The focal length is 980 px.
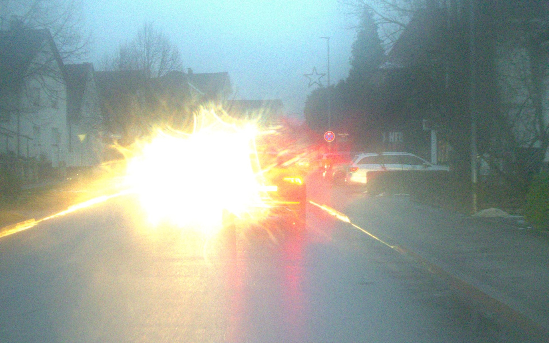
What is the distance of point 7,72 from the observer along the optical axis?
97.3 feet

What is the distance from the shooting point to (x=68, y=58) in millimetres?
32089

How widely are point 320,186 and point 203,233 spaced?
258 cm

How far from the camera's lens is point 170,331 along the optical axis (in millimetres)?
8644

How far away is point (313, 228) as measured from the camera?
65.6 ft

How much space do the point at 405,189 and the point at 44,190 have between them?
12938 mm

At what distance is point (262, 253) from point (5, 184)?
580 inches

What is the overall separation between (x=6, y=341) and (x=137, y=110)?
59.9m

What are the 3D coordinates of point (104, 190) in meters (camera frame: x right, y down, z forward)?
(-7.34, 0.97, 42.73)

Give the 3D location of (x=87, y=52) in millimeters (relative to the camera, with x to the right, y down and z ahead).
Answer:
(-6098, -3773, 32167)

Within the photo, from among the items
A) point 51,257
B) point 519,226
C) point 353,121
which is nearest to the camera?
point 51,257

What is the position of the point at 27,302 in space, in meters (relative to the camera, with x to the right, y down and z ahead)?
(-2.60, 1.42, 10.38)

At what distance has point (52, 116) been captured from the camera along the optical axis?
71.7 meters

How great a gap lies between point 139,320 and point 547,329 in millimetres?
3692

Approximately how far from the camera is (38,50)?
29.3m

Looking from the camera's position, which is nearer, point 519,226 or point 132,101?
point 519,226

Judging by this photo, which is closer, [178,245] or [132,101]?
[178,245]

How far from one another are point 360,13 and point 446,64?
31.5m

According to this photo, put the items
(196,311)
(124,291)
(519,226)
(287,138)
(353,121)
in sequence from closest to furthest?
1. (196,311)
2. (124,291)
3. (519,226)
4. (287,138)
5. (353,121)

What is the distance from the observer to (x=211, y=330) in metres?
8.68

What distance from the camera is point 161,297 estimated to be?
418 inches

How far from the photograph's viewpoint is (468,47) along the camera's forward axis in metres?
23.6

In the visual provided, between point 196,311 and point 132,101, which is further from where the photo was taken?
point 132,101
